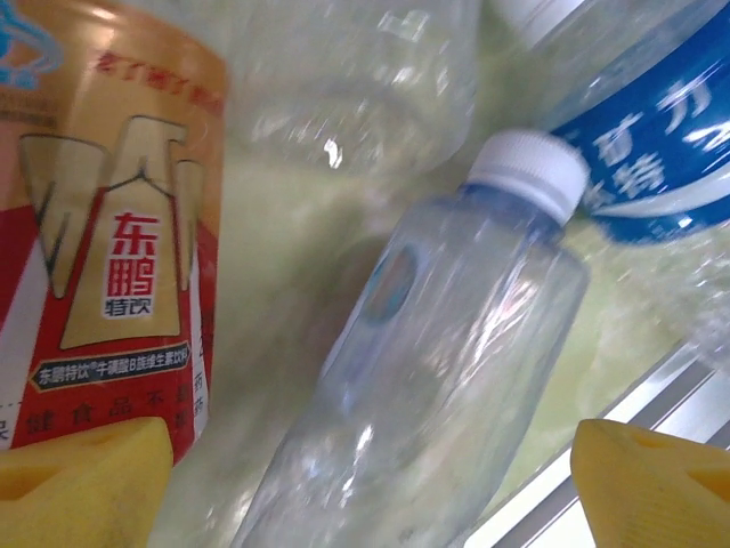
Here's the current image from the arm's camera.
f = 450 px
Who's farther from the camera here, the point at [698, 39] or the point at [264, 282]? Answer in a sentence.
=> The point at [264, 282] is further.
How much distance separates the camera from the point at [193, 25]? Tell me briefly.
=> Roughly 14.2 cm.
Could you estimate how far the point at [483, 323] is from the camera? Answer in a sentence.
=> I'd estimate 11.0 cm.
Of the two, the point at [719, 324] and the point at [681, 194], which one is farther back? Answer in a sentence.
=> The point at [719, 324] is further.
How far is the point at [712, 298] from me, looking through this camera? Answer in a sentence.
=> Its depth is about 14.7 cm.
